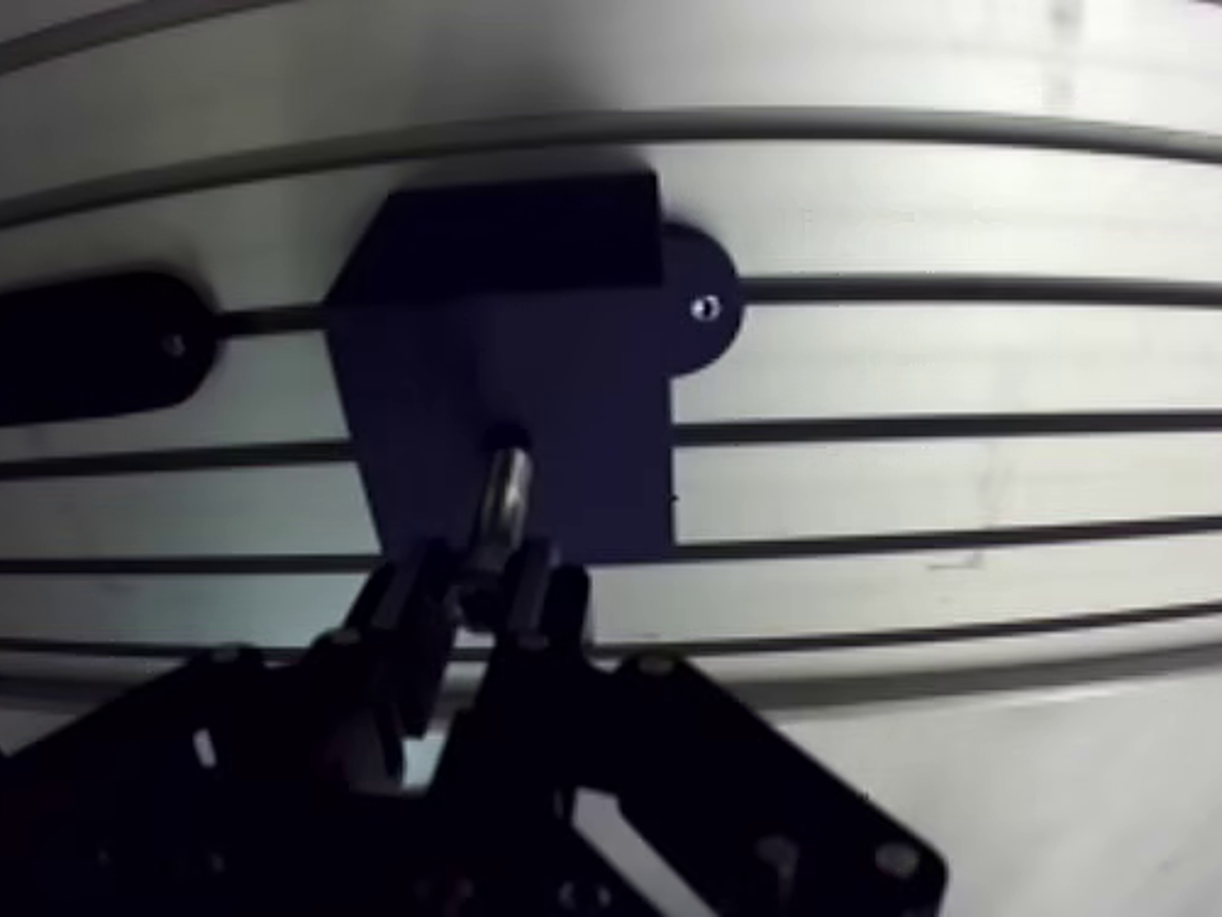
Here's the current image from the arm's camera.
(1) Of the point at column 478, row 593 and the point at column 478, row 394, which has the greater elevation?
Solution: point at column 478, row 593
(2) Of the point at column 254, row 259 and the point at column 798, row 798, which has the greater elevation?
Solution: point at column 798, row 798
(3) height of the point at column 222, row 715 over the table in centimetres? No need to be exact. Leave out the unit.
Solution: 17
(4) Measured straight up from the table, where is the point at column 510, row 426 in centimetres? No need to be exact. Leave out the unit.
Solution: 7
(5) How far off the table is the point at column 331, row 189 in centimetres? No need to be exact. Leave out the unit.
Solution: 0
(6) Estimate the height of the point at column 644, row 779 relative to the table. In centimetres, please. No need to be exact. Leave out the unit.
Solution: 17
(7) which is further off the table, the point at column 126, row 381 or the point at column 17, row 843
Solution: point at column 17, row 843
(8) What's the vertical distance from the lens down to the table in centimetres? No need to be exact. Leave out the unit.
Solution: 24
